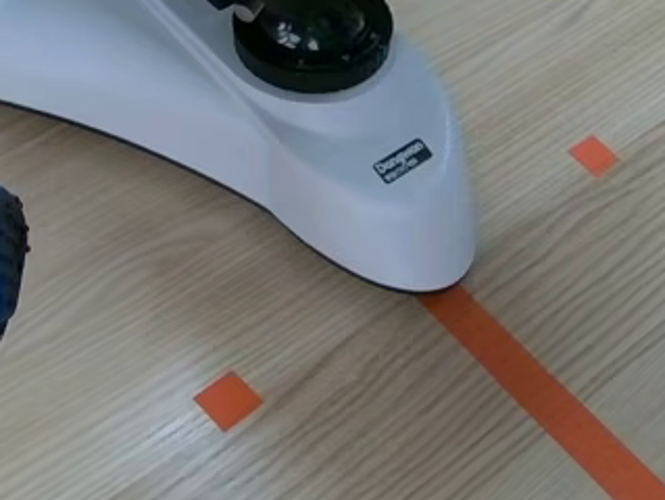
The distance from the camera to the surface at (30,80) is 37 centimetres.
A straight line from the surface at (486,459) to the surface at (230,334) would be 11 centimetres long.
From the lens, the surface at (486,459) is about 32 centimetres away.
The surface at (46,426) lies at roughly 31 centimetres from the camera.
